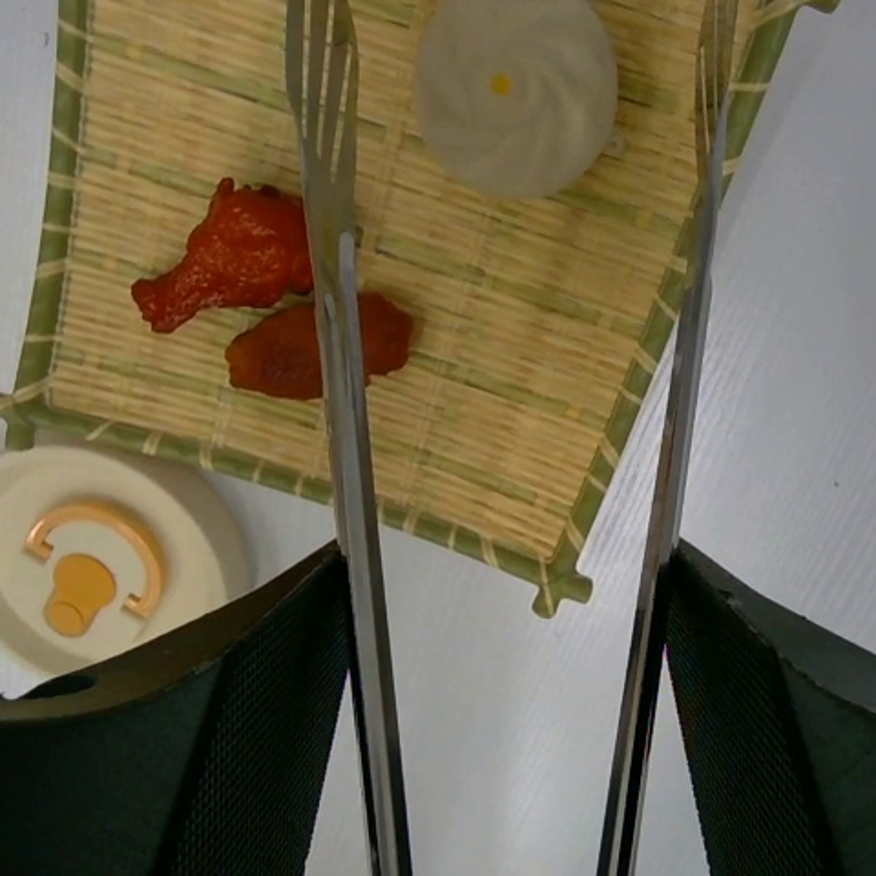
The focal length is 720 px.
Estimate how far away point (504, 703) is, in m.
0.31
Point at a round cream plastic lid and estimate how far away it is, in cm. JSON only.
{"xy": [83, 552], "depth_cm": 27.6}
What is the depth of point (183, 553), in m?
0.28
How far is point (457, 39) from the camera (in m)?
0.19
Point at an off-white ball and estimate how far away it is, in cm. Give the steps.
Position in the image: (517, 73)
Opposite edges: (417, 99), (615, 99)
Size in the image = 615 - 417 = 198 px
Physical size ≈ 5.6 cm
Distance from the camera = focal length * physical size / size in the image = 720 * 5.6 / 198 = 20.4 cm
